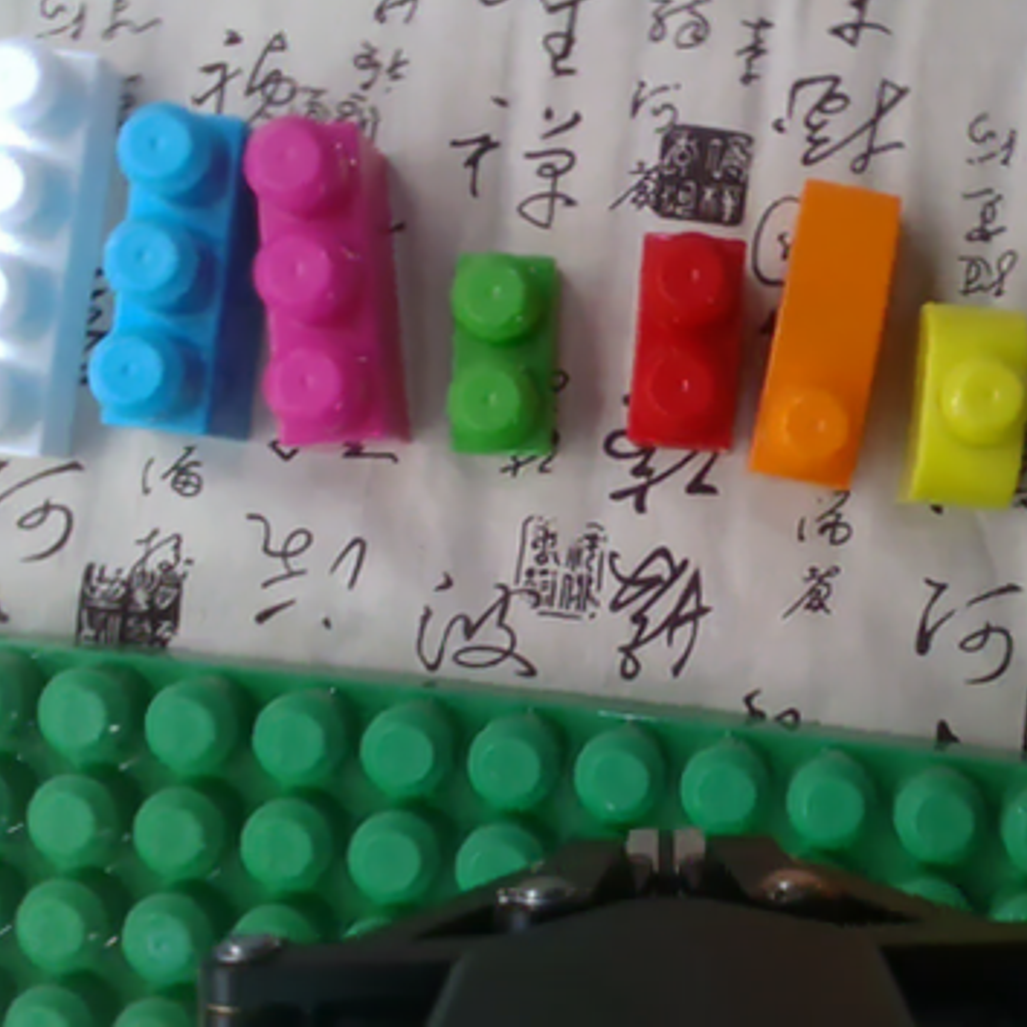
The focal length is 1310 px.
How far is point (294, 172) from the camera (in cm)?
36.5
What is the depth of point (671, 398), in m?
0.364
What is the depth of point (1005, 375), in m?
0.365
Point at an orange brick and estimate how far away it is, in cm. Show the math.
Position in the image: (839, 274)
Edges: (779, 324), (878, 344)
Span in the image = √((878 - 779)² + (344 - 324)²) = 101 px
Actual span ≈ 3.0 cm
Depth = focal length × actual span / span in the image = 1310 × 3.0 / 101 = 38.9 cm
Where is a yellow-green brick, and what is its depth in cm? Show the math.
Position in the image: (976, 398)
Edges: (961, 506), (981, 307)
Span in the image = √((981 - 961)² + (506 - 307)²) = 200 px
Actual span ≈ 6.0 cm
Depth = focal length × actual span / span in the image = 1310 × 6.0 / 200 = 39.3 cm
